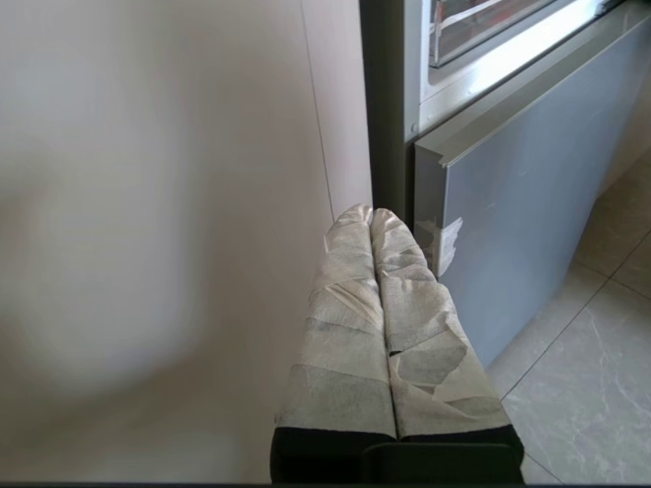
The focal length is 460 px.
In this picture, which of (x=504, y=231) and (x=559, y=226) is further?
(x=559, y=226)

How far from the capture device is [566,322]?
4.117 feet

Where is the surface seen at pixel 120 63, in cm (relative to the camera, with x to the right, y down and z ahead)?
(-13.5, -11.9, 30.0)

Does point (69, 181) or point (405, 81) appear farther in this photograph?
point (405, 81)

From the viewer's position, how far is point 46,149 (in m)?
0.294

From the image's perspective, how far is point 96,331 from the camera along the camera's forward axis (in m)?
0.391

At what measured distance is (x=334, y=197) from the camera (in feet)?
1.733

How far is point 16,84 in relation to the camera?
0.874ft

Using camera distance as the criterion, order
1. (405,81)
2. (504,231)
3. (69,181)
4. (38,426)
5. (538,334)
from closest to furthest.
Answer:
(69,181) → (38,426) → (405,81) → (504,231) → (538,334)

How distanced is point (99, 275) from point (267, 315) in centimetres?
22.5

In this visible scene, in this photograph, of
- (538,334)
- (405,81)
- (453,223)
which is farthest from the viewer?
(538,334)

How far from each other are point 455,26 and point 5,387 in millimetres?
620

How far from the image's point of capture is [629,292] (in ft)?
4.245

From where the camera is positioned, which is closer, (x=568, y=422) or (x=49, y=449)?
(x=49, y=449)

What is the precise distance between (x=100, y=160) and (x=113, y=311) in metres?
0.138

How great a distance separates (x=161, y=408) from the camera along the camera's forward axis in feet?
1.643

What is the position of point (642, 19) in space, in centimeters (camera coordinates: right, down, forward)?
(49.8, -35.4, 70.7)

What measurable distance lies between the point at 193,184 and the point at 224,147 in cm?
4.1

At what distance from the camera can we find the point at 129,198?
353 millimetres

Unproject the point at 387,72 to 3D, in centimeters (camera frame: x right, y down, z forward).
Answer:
(6.6, -18.3, 48.6)

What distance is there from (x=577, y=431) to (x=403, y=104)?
3.170 feet

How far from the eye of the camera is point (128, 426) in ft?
1.570

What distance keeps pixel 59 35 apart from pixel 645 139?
1734mm
